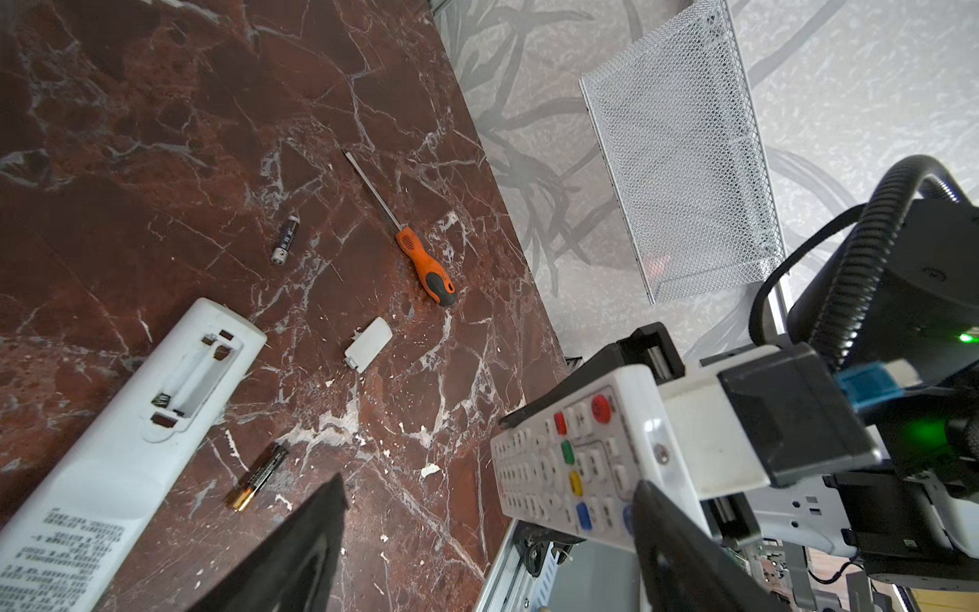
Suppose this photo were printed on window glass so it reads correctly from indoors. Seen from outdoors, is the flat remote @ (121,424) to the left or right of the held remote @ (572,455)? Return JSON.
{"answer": "right"}

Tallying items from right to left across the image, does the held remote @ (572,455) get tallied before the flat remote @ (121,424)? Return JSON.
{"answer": "yes"}

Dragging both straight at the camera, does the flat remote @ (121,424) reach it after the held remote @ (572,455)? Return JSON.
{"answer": "yes"}

